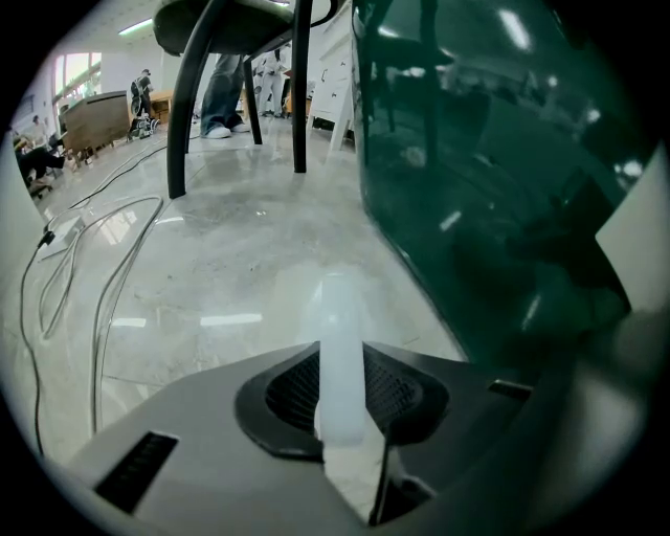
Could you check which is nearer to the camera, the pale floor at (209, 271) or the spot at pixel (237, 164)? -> the pale floor at (209, 271)
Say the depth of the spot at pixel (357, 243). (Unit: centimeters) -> 27.1 cm
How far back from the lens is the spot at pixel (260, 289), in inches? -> 6.8 in
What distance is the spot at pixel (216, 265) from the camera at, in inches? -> 6.9 in
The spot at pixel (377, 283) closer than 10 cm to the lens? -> no
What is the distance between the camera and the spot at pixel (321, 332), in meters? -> 0.164 m
